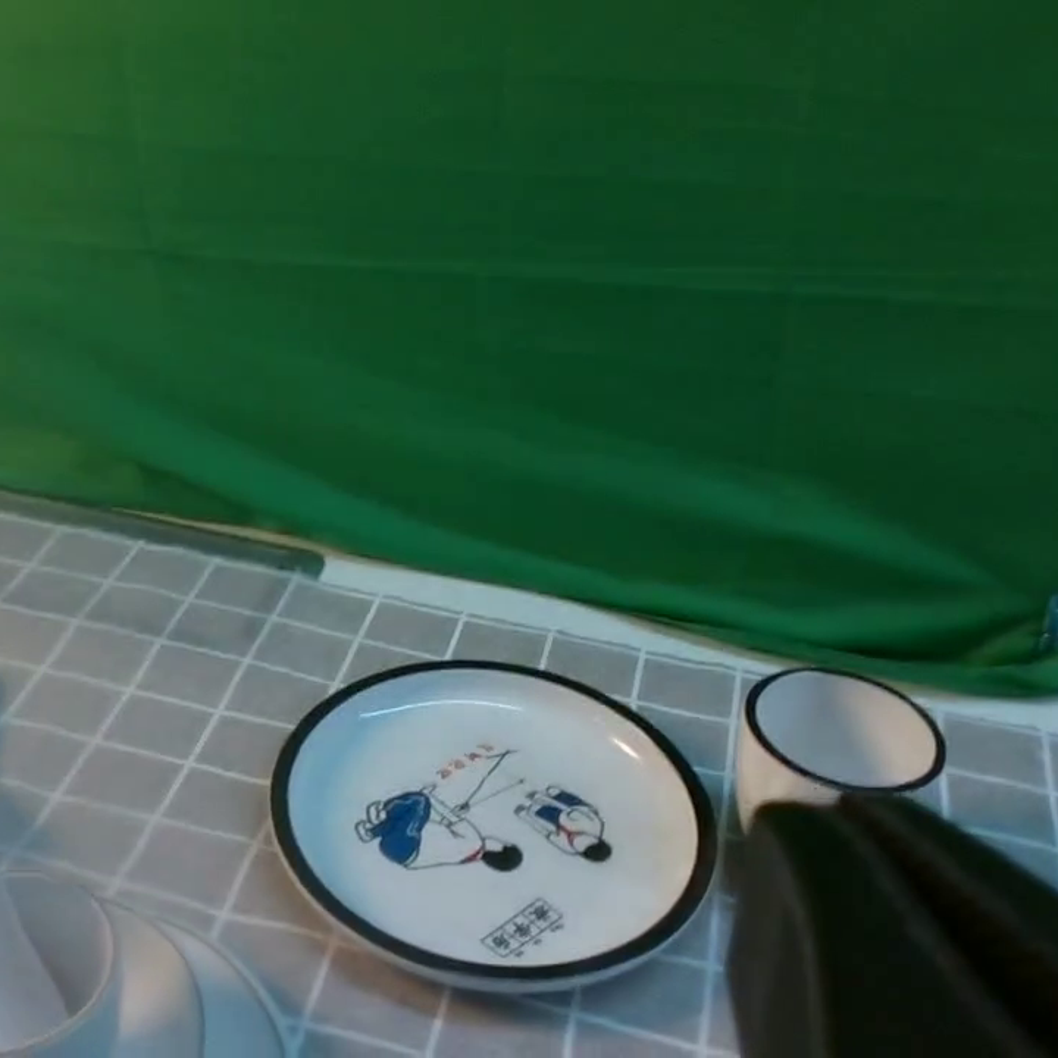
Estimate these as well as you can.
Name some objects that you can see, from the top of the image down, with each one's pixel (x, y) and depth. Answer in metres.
1. white cup: [808, 735], 0.556 m
2. white plate: [488, 826], 0.583 m

